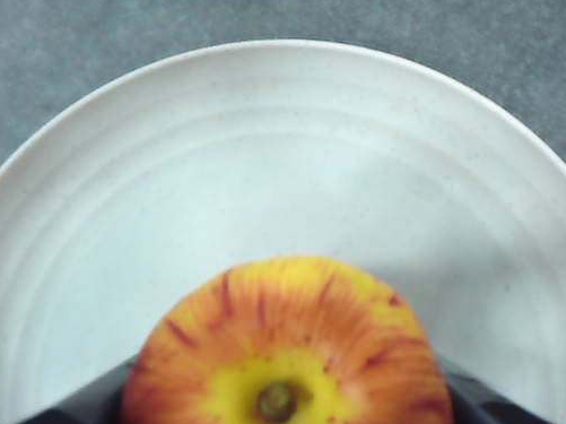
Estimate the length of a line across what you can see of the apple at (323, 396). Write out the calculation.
True size ~ 6.3 cm
Endpoints: (123, 396), (449, 396)
Apparent size = 449 - 123 = 326 px
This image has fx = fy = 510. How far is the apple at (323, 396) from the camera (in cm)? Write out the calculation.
Depth = focal length * true size / apparent size = 510 * 6.3 / 326 = 9.9 cm
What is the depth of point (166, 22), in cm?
18.3
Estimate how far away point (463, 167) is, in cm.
14.5
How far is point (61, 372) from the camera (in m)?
0.16
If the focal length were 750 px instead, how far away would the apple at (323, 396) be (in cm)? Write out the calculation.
Depth = focal length * true size / apparent size = 750 * 6.3 / 326 = 14.5 cm
